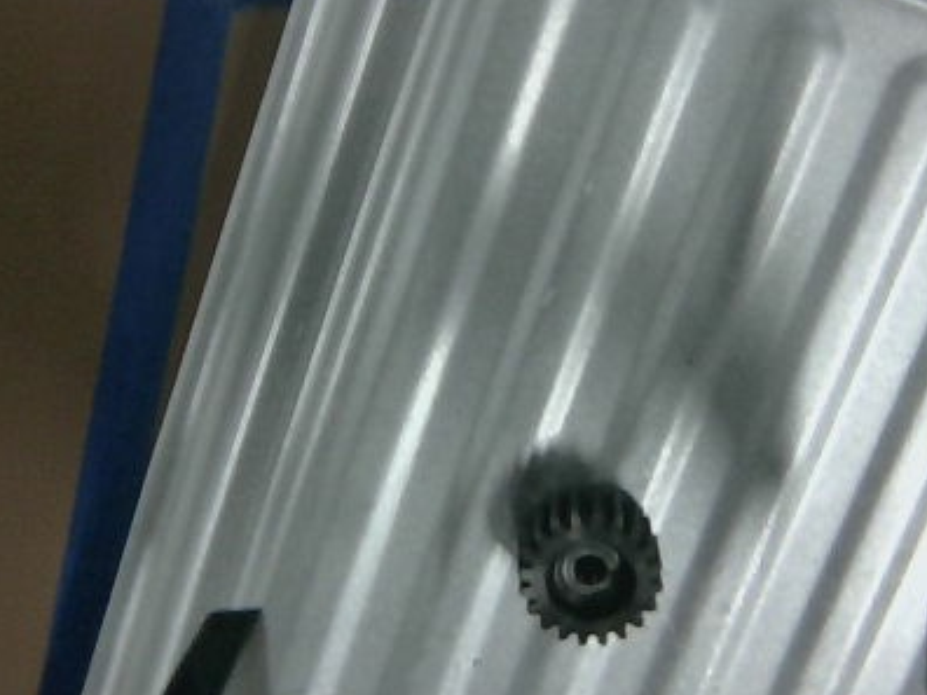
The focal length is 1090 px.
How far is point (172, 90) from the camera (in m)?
0.162
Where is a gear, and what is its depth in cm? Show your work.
Location: (586, 541)
Opposite edges: (581, 488), (597, 639)
Apparent size = √((597 - 581)² + (639 - 488)²) = 152 px
True size ≈ 2.2 cm
Depth = focal length · true size / apparent size = 1090 · 2.2 / 152 = 15.8 cm
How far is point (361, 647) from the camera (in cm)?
17.7
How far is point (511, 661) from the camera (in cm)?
17.7
